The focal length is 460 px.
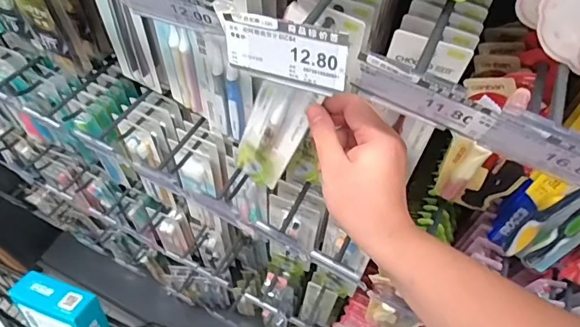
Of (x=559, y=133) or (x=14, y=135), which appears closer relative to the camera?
(x=559, y=133)

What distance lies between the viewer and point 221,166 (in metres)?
0.677

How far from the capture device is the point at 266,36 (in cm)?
29.7

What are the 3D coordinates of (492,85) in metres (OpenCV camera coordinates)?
(0.173, -0.067, 0.392)

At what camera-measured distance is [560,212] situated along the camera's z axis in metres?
0.412

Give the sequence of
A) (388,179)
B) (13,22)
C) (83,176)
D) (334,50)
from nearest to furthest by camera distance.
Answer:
(334,50) → (388,179) → (13,22) → (83,176)

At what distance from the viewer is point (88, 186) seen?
925 mm

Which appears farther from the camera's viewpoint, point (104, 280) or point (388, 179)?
point (104, 280)

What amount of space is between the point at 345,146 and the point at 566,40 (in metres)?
0.190

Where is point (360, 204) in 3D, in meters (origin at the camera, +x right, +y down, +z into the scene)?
(0.058, 0.033, 0.374)

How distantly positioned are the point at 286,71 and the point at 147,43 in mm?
314

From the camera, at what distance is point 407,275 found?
1.189ft

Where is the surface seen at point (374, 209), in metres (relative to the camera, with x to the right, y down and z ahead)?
(0.068, 0.037, 0.369)

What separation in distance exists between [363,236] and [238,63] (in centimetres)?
17.0

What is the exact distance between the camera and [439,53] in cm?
35.9

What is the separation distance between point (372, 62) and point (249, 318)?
3.417ft

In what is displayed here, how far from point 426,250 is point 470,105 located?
13.7cm

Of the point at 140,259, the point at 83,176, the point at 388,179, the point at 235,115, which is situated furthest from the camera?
the point at 140,259

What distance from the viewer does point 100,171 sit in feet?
2.951

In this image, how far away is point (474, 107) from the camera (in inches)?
10.45

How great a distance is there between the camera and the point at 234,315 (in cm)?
118.7

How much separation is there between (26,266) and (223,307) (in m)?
0.558

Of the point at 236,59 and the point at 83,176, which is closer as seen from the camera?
the point at 236,59
